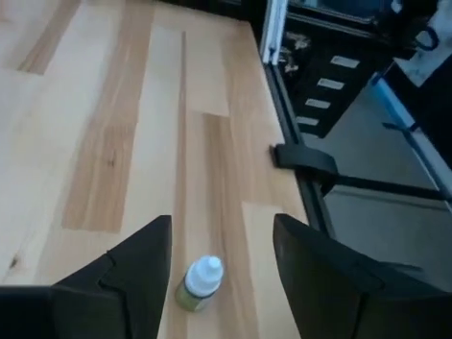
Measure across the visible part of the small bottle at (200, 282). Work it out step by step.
Actual size ≈ 1.7 cm
Edges: (186, 274), (215, 291)
Size in the image = √((215 − 186)² + (291 − 274)²) = 34 px
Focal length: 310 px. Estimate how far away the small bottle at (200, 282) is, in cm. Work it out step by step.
Distance = focal length × actual size / size in the image = 310 × 1.7 / 34 = 15.5 cm
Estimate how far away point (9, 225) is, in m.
0.19
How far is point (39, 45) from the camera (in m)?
0.31
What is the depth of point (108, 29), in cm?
36.1
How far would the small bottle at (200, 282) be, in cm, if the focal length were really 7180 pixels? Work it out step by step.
Distance = focal length × actual size / size in the image = 7180 × 1.7 / 34 = 359.0 cm
